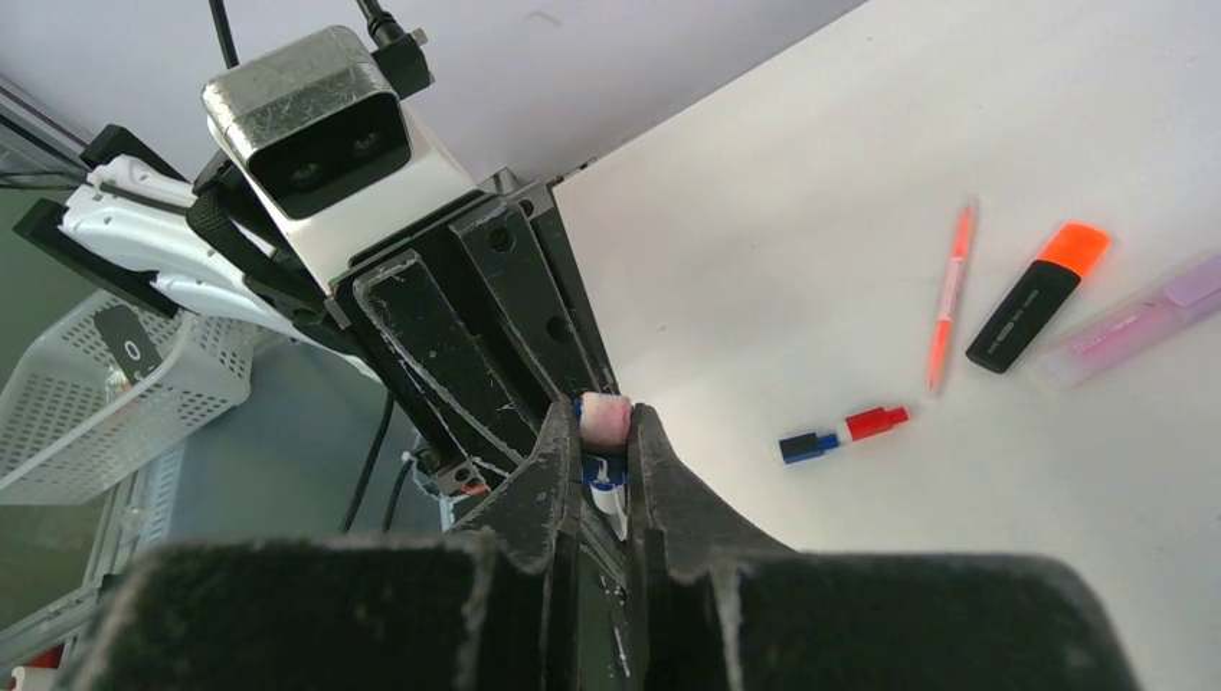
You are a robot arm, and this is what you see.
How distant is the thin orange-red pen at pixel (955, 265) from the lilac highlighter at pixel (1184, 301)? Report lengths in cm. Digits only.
11.4
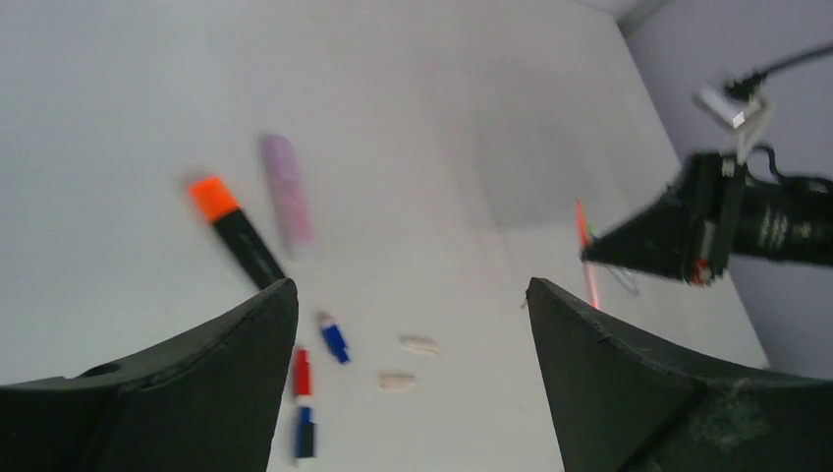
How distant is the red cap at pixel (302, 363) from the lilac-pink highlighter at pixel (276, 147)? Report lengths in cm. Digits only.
19.0
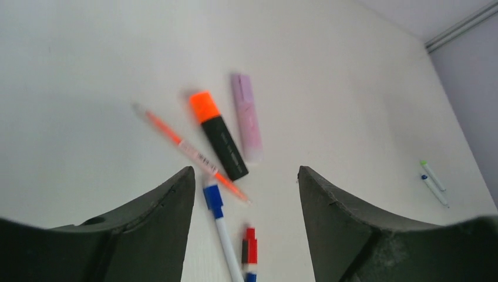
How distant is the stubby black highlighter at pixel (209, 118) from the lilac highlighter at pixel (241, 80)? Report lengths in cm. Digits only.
7.9
